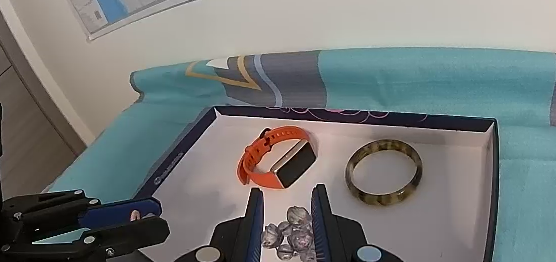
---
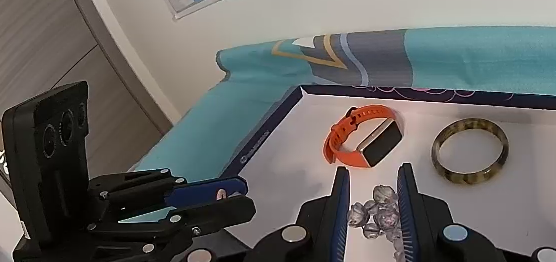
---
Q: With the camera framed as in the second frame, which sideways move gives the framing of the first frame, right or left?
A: right
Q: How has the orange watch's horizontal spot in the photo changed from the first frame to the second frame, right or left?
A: right
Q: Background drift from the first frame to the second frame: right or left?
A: right
